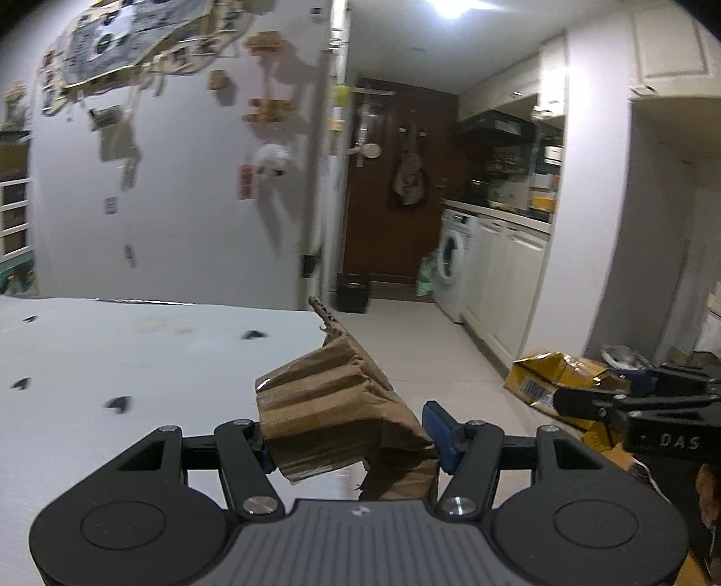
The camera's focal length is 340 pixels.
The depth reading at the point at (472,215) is 7.4 ft.
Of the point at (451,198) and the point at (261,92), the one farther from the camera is the point at (451,198).
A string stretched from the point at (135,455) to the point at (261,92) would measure 3.3 ft.
